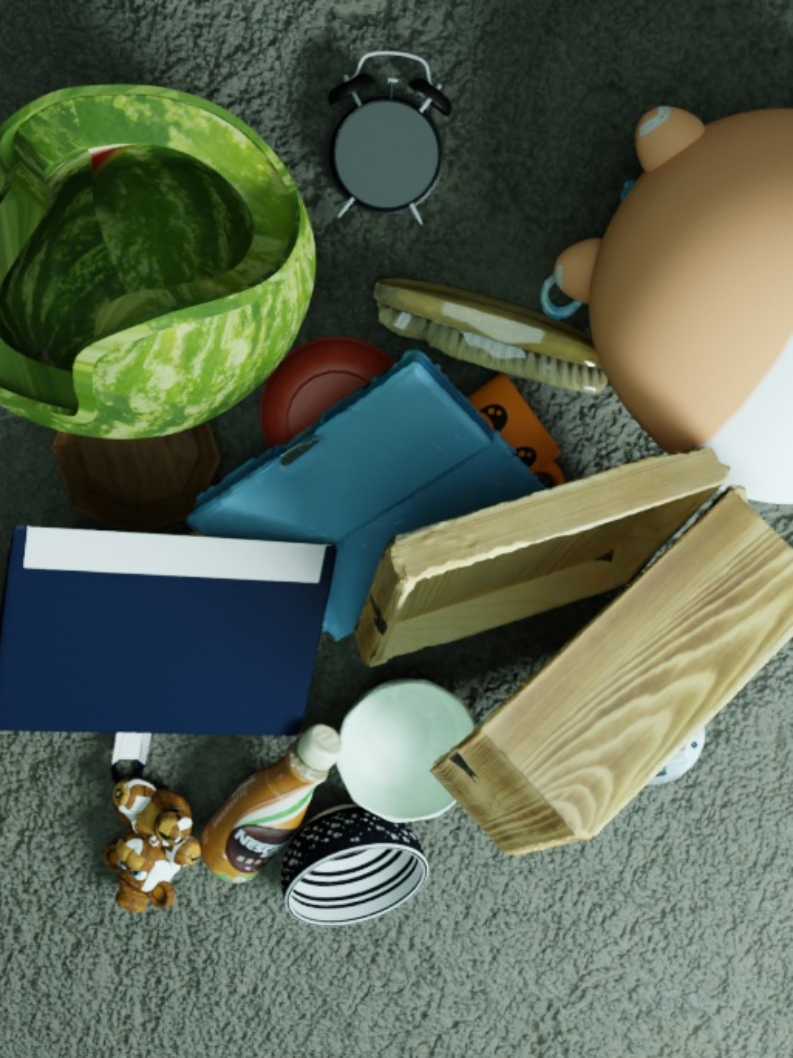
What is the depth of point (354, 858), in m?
1.14
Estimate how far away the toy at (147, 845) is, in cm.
117.1
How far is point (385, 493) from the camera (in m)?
1.04
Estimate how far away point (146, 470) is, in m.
1.10
